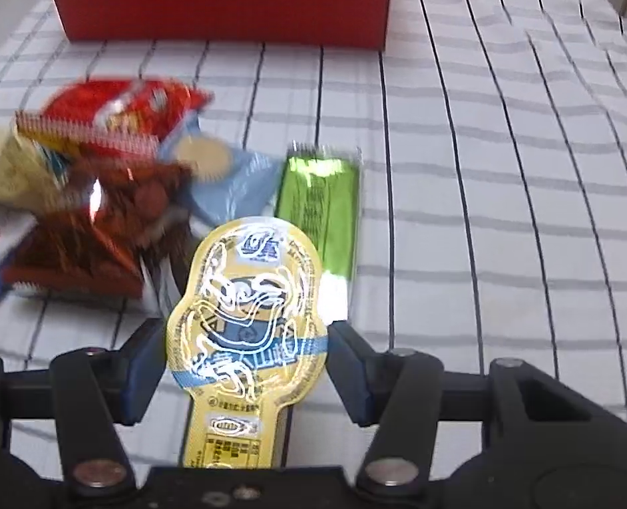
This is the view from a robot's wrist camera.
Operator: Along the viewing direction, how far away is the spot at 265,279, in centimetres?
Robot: 14.8 cm.
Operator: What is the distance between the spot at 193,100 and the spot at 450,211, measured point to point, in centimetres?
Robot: 18.5 cm.
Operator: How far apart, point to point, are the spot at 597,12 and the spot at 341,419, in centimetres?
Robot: 48.1 cm.
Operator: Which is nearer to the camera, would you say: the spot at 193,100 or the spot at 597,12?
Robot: The spot at 193,100.
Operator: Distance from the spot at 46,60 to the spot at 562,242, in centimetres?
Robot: 42.5 cm.
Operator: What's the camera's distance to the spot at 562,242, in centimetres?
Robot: 27.9 cm.
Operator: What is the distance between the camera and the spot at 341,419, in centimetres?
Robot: 22.3 cm.
